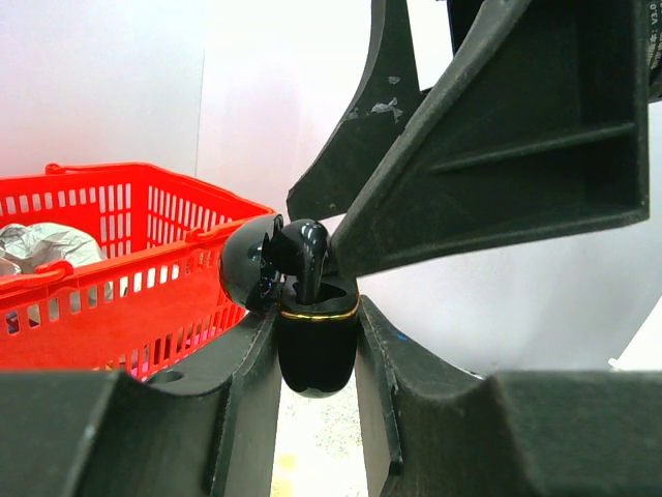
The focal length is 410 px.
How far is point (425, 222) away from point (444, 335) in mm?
698

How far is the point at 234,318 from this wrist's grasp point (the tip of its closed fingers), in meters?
0.471

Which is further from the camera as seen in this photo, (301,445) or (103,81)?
(103,81)

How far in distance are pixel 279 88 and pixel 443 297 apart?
491 mm

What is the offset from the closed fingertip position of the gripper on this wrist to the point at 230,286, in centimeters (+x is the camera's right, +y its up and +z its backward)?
(-2.2, 0.9, 4.5)

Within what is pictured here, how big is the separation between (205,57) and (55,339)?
2.124 feet

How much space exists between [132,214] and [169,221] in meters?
0.077

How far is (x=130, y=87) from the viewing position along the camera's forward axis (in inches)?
27.44

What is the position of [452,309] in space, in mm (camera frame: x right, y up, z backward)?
(235, -103, -735)

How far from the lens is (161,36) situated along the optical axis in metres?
0.721

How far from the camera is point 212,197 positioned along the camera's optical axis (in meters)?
0.618

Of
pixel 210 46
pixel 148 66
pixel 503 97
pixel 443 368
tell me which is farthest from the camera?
pixel 210 46

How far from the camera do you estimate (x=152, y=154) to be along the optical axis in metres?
0.784

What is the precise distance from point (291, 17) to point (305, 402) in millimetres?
641

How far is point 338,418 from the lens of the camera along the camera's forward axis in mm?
553

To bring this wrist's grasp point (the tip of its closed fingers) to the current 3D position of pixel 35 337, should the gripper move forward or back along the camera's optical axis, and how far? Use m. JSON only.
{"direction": "forward", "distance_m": 0.195}

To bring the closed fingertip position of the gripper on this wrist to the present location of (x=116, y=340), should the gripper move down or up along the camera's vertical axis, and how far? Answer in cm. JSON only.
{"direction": "down", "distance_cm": 7.4}

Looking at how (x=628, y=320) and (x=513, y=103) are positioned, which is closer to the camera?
(x=513, y=103)

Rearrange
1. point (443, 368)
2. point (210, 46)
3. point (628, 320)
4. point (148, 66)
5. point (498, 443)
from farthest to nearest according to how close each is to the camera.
point (210, 46) > point (148, 66) > point (628, 320) > point (443, 368) > point (498, 443)

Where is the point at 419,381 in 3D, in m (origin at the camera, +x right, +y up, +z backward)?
(0.017, -0.023, -0.071)

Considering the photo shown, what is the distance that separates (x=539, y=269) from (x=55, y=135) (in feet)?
2.582

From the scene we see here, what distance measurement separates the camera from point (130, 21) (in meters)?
0.661

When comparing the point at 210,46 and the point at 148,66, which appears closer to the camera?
the point at 148,66

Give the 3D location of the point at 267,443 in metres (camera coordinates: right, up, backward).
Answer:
(-0.013, -0.045, -0.095)

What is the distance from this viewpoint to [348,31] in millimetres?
675

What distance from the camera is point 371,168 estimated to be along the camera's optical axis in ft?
0.647

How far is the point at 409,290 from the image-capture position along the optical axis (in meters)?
0.762
